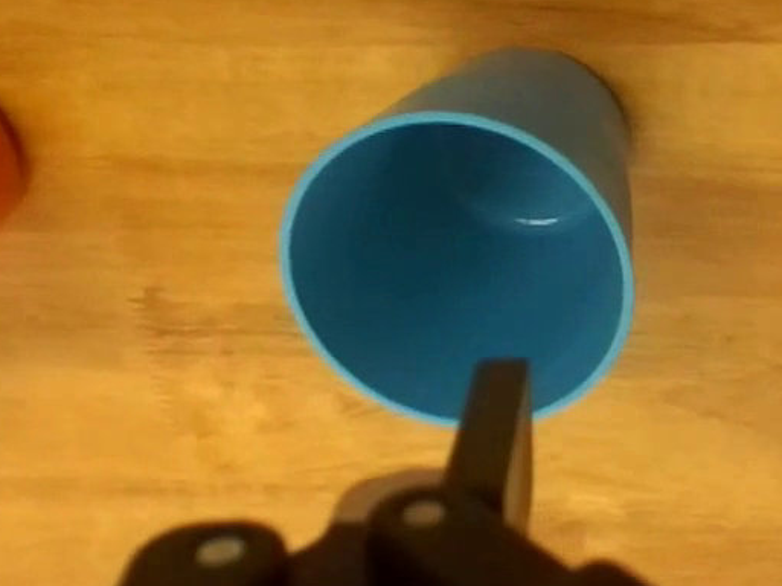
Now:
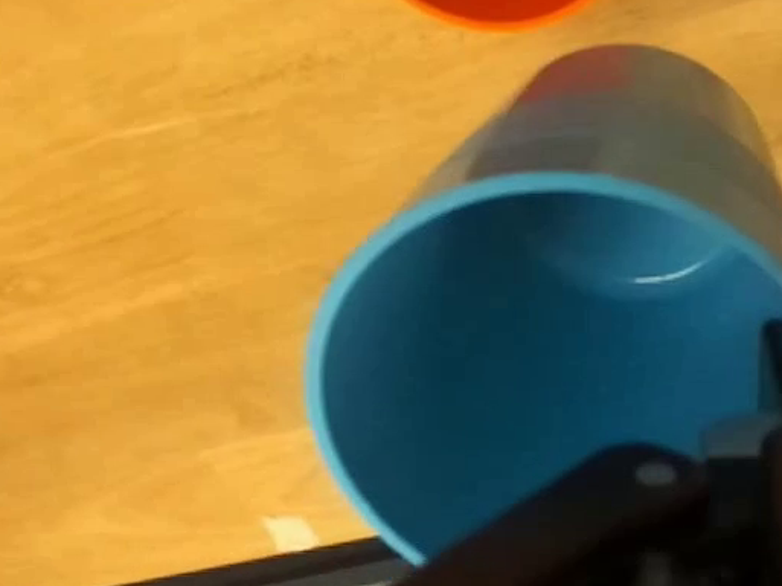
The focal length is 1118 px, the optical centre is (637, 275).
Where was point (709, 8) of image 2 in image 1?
[68, 364]
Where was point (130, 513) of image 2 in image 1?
out of view
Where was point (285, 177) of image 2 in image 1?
out of view
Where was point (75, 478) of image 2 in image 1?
out of view
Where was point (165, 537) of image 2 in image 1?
out of view
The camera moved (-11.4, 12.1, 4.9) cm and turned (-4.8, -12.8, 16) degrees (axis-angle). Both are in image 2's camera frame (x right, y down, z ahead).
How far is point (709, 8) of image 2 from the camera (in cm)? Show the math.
Match in image 1: (68, 364)
Lens distortion: small
Without the rotation = (68, 364) rotated by (4.8, 12.8, -16) degrees = (384, 375)
Parallax in y = 375 - 8 = 367 px
Pixels from centre = 375 - 275 = 100 px
Depth = (focal length × move down - pixels from centre × move ahead) / parallax = (1118 × 12.1 - 100 × 4.9) / 367 = (13527.8 - 490) / 367 = 13037.8 / 367 = 35.5 cm
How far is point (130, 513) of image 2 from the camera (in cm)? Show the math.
Match in image 1: out of view, so can't triangulate
Depth by eye ≈ 54.5 cm
